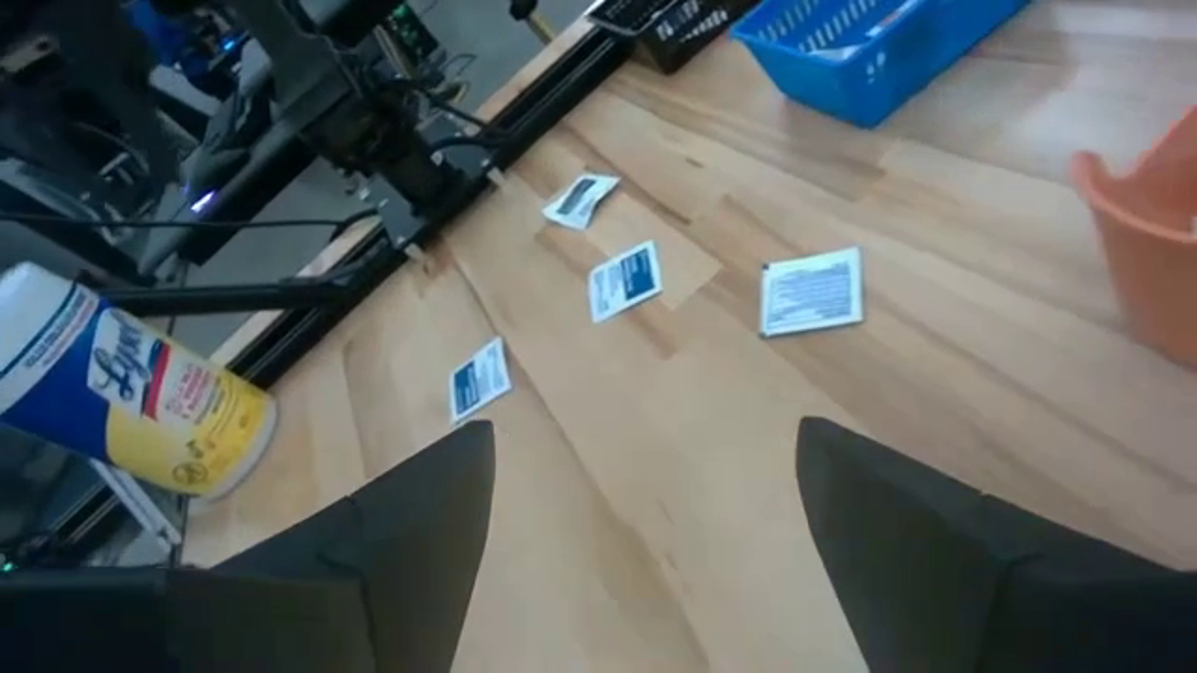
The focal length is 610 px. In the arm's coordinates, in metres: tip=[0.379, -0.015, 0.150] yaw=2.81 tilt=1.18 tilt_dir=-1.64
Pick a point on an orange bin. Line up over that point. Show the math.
Orange bin: pixel (1145, 202)
Spot straight below the gripper: (871, 659)
Gap right in the picture ≈ 0.138 m
Gap up in the picture ≈ 0.118 m
Picture right, in the arm's axes = (cos(yaw), sin(yaw)) = (cos(2.81), sin(2.81)) = (-0.946, 0.326)
Picture up, in the arm's axes = (-sin(yaw), cos(yaw)) = (-0.326, -0.946)
Move = gap right · picture right + gap up · picture up = 0.138 · (-0.946, 0.326) + 0.118 · (-0.326, -0.946) = (-0.169, -0.067) m
Target = tip + move = (0.379, -0.015) + (-0.169, -0.067) = (0.210, -0.082) m
Length of the move = √((-0.169)² + (-0.067)²) = 0.182 m
Lined up before the move (within 0.02 m)? 0.182 ≥ 0.02, so no
